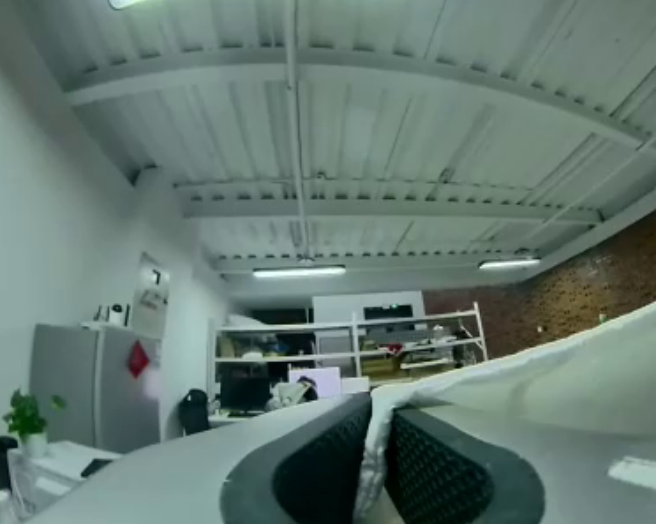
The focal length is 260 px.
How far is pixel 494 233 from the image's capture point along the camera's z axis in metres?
3.387

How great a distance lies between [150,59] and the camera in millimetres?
1150

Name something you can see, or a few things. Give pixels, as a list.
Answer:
- cloth (371,459)

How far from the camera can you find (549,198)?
2.503 metres

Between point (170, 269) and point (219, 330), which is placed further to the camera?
point (219, 330)

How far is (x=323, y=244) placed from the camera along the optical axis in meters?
3.598

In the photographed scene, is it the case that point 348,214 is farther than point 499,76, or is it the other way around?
point 348,214

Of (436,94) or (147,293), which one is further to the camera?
(147,293)

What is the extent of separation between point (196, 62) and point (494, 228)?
3713 mm

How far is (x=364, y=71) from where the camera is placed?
3.807 feet

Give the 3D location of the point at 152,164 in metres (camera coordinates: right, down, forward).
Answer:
(-1.493, -0.795, 2.000)

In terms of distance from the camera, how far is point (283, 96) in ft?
4.978

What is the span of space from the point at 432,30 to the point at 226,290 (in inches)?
162.25

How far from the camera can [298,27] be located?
1.105 m

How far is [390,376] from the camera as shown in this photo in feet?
10.853

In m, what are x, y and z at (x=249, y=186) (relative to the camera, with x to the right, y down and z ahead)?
(-0.730, -0.690, 2.379)

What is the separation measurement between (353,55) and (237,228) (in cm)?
237.6

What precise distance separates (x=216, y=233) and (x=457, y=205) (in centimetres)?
285.1
